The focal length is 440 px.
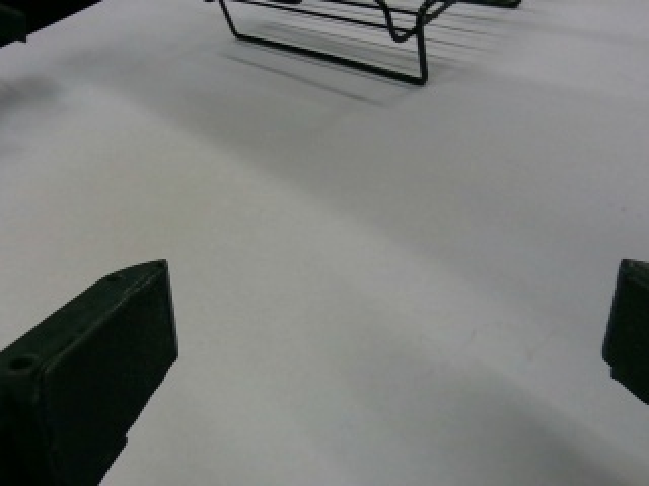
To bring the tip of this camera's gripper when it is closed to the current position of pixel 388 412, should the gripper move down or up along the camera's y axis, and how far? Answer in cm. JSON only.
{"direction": "down", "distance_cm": 4.6}

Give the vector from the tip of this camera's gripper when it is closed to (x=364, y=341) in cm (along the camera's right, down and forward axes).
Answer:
(-0.1, 2.8, 4.2)

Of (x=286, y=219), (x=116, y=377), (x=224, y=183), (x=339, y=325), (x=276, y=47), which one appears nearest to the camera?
(x=116, y=377)

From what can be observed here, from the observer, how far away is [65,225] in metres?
0.248

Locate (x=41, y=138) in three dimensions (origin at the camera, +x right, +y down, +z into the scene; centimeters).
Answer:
(-20.6, -7.6, 33.1)

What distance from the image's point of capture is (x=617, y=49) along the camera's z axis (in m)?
0.232

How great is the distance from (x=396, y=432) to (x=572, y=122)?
16.6 centimetres

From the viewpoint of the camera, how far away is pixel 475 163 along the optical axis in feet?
0.656

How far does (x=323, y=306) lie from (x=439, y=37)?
21.6 centimetres

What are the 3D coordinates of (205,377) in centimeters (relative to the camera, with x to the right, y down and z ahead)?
(-4.2, 4.9, 16.1)

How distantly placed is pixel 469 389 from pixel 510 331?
25 mm

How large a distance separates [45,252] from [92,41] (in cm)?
32.4

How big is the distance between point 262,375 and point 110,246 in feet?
0.391

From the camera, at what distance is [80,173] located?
0.284 m

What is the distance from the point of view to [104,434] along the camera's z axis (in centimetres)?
7.0

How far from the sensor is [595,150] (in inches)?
7.32

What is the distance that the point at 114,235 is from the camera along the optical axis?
231 mm

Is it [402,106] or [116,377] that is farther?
[402,106]

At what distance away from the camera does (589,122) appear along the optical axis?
19.9cm

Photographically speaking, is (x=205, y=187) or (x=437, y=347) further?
(x=205, y=187)

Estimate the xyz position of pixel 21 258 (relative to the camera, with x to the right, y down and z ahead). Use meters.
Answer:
(-0.158, 0.008, 0.238)

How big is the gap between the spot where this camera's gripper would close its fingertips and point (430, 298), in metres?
0.054

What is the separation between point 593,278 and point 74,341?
0.153 m

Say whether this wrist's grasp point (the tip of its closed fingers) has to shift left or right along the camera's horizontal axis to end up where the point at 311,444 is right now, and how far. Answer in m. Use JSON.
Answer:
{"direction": "left", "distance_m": 0.019}

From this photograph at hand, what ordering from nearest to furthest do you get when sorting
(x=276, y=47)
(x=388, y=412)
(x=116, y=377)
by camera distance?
(x=116, y=377) → (x=388, y=412) → (x=276, y=47)

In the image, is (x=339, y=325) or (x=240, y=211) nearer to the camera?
(x=339, y=325)

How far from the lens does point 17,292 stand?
220 mm
